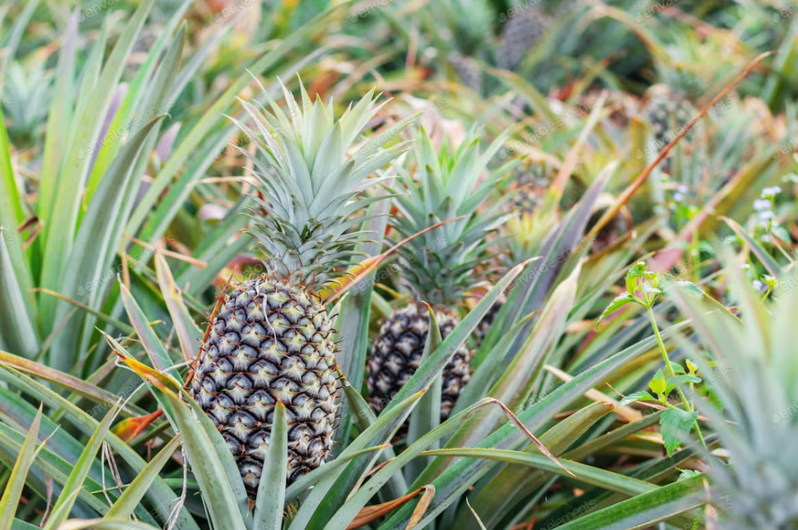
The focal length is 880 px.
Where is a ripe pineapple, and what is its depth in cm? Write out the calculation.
Pixel: (285, 295)
Opposite edges: (250, 490), (320, 100)
Apparent size = sqrt((320 - 250)**2 + (490 - 100)**2) = 396 px
Actual size ~ 30.2 cm
Depth = focal length * actual size / apparent size = 880 * 30.2 / 396 = 67.1 cm
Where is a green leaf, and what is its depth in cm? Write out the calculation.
Pixel: (554, 468)
Opposite edges: (425, 451), (655, 487)
Apparent size = sqrt((655 - 425)**2 + (487 - 451)**2) = 233 px
Actual size ~ 17.6 cm
Depth = focal length * actual size / apparent size = 880 * 17.6 / 233 = 66.5 cm
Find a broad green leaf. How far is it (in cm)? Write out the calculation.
Pixel: (93, 248)
Opposite edges: (55, 366), (158, 117)
Apparent size = sqrt((158 - 55)**2 + (366 - 117)**2) = 269 px
Actual size ~ 26.4 cm
Depth = focal length * actual size / apparent size = 880 * 26.4 / 269 = 86.4 cm
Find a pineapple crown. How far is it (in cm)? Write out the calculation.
Pixel: (311, 185)
Opposite edges: (303, 282), (317, 99)
Apparent size = sqrt((317 - 303)**2 + (282 - 99)**2) = 184 px
Actual size ~ 14.3 cm
Depth = focal length * actual size / apparent size = 880 * 14.3 / 184 = 68.4 cm
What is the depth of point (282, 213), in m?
0.692
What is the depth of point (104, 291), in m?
0.899
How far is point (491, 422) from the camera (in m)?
0.739
